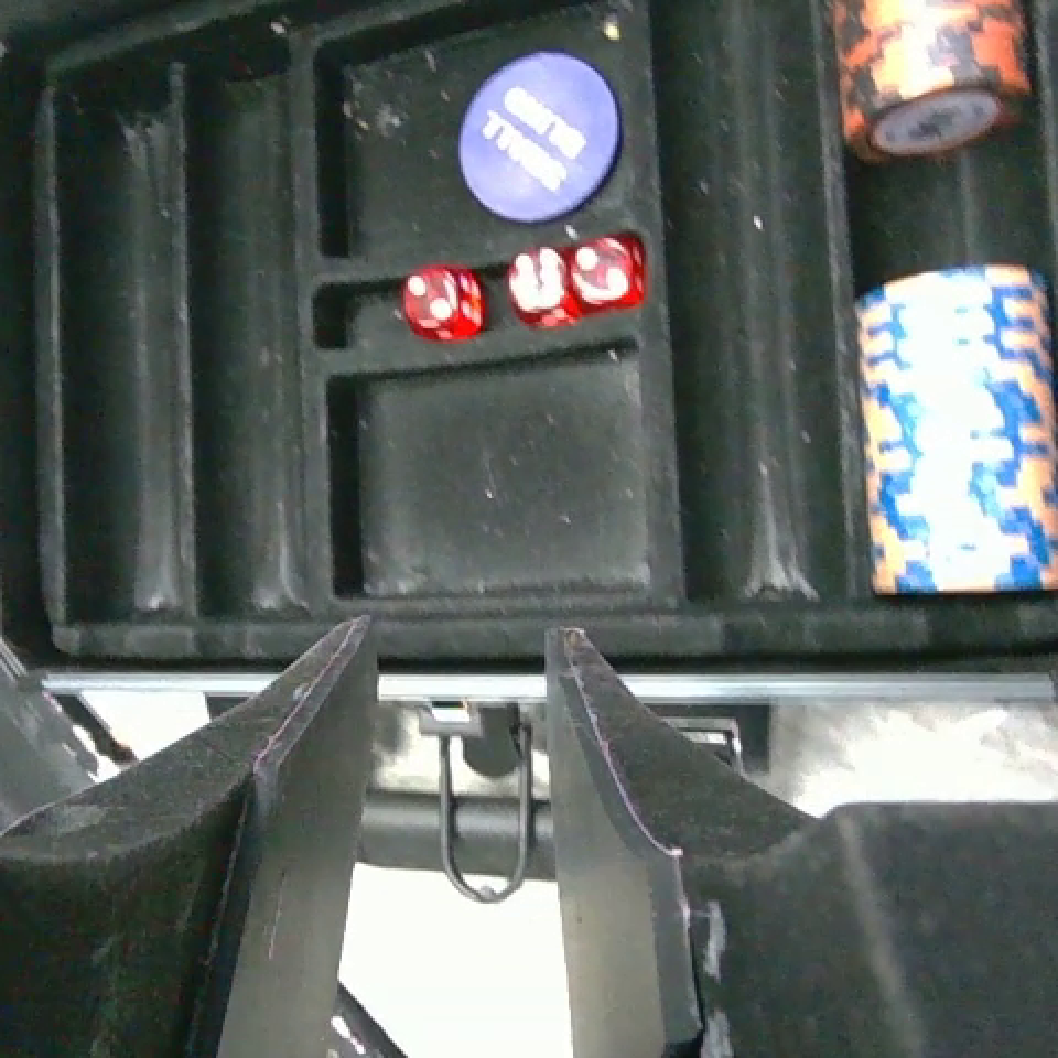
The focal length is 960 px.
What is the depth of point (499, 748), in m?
0.257
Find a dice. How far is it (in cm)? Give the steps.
Position in the image: (439, 287)
Opposite edges: (404, 303), (483, 303)
Size in the image = 483 - 404 = 79 px
Physical size: about 2.3 cm
Distance = focal length * physical size / size in the image = 960 * 2.3 / 79 = 27.9 cm
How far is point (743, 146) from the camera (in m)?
0.252
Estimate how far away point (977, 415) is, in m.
0.202
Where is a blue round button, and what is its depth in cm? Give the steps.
Position in the image: (536, 148)
Opposite edges: (461, 137), (618, 137)
Size in the image = 618 - 461 = 157 px
Physical size: about 4.6 cm
Distance = focal length * physical size / size in the image = 960 * 4.6 / 157 = 28.1 cm
